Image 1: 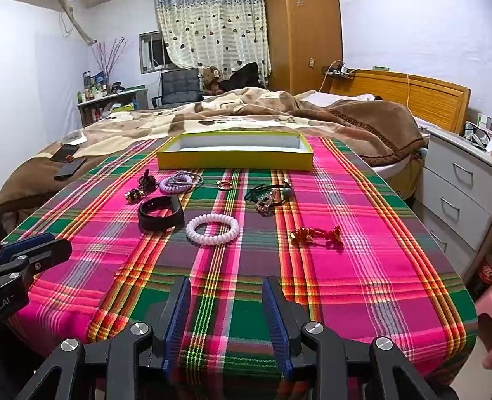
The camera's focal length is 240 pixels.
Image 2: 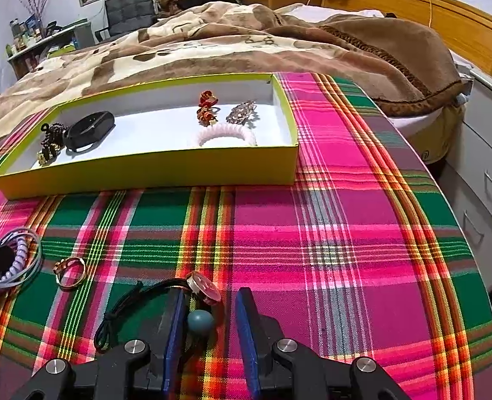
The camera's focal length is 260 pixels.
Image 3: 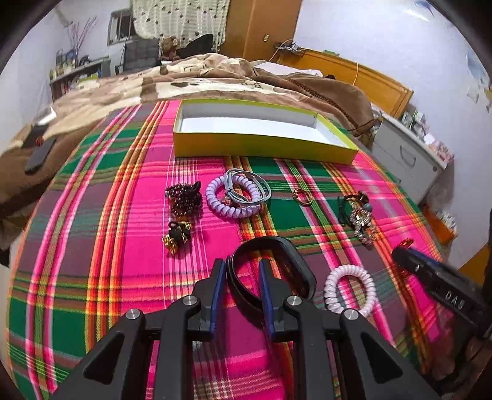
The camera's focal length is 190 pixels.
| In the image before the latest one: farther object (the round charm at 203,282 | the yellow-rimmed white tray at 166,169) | The yellow-rimmed white tray |
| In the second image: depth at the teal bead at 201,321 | 11 centimeters |
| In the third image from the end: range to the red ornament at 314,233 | 24 centimeters |
